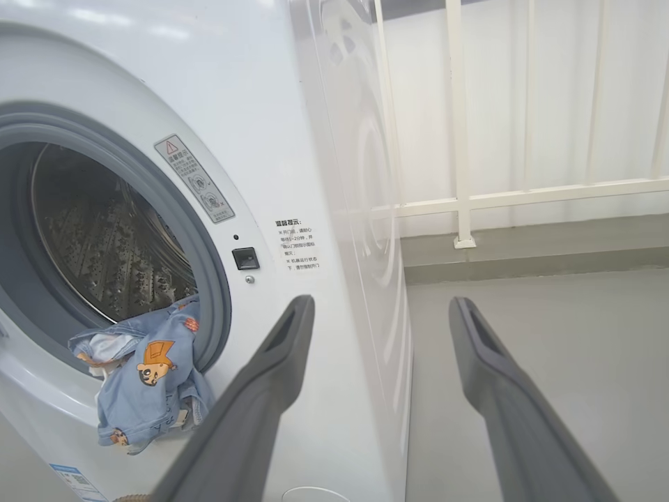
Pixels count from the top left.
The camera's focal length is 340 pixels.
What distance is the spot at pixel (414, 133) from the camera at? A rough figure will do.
114 cm
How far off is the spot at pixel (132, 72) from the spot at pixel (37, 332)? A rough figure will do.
38 cm
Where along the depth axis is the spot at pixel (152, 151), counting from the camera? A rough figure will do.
32 cm
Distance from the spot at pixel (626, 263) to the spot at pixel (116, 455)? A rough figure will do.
133 cm
